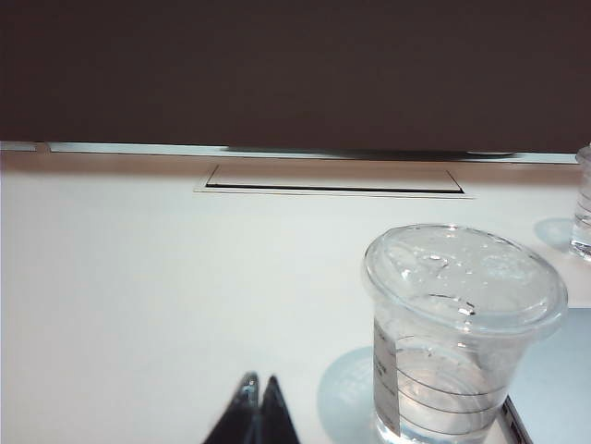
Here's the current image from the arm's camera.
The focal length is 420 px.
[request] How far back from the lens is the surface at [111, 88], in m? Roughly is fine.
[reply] 0.71
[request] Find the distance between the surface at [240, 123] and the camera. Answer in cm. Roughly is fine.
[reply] 73
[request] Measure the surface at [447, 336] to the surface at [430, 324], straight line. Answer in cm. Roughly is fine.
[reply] 1
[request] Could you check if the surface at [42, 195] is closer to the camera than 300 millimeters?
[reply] no
